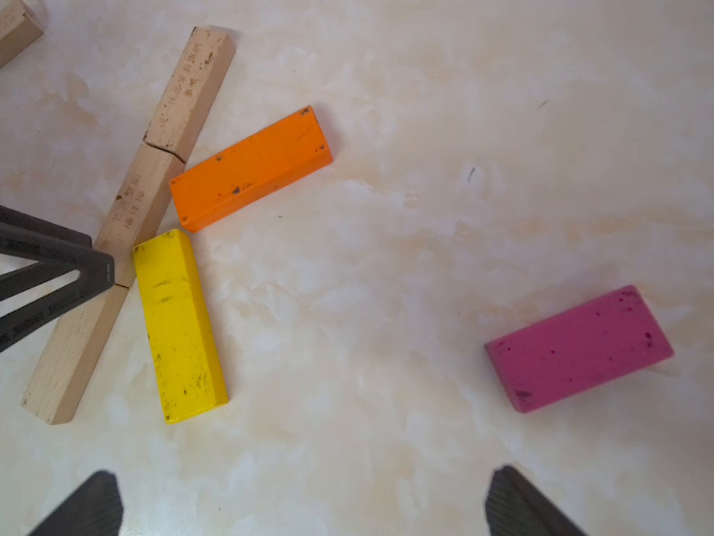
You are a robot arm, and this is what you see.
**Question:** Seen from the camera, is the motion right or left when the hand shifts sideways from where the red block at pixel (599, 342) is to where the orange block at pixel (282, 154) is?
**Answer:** left

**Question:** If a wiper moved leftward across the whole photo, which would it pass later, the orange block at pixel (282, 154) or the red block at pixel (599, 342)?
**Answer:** the orange block

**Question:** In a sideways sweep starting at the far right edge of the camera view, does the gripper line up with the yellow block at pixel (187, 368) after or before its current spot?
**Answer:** after

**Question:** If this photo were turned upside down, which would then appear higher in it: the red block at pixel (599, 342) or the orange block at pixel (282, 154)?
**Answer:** the red block

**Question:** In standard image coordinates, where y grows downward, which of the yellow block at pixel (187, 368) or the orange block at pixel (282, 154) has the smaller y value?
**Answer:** the orange block

